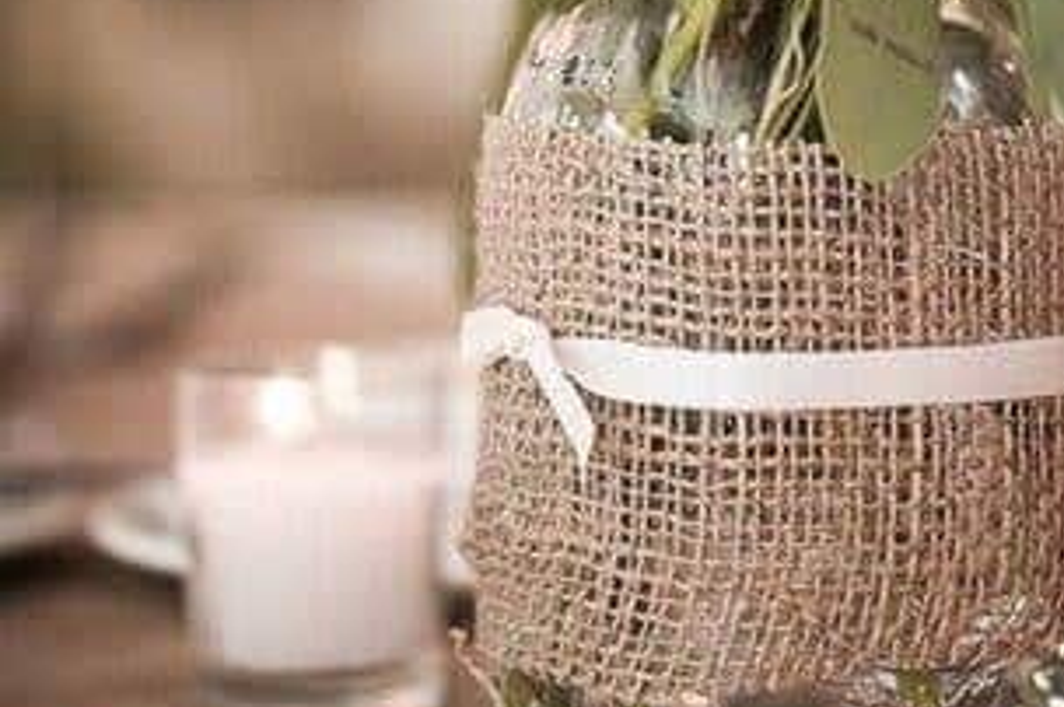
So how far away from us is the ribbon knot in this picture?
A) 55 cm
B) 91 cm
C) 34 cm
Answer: B)
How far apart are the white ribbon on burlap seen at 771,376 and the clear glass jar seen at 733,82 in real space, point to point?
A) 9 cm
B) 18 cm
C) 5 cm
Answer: C)
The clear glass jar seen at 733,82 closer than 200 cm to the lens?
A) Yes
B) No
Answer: A)
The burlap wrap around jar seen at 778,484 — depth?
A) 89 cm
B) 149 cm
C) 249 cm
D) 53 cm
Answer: A)
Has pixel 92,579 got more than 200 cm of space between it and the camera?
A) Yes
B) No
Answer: B)
